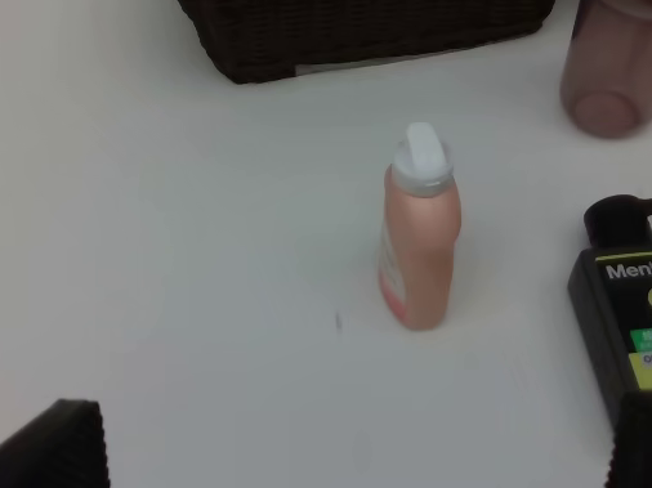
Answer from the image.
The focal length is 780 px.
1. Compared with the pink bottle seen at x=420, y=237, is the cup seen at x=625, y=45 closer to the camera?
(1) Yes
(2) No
2
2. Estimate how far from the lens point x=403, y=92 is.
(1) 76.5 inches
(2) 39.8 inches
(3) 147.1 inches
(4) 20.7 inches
4
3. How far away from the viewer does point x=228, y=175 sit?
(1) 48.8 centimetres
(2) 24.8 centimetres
1
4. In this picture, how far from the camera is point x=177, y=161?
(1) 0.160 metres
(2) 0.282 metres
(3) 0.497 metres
3
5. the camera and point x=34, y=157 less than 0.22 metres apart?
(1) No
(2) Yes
1
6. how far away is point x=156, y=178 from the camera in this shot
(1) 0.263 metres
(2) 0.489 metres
2
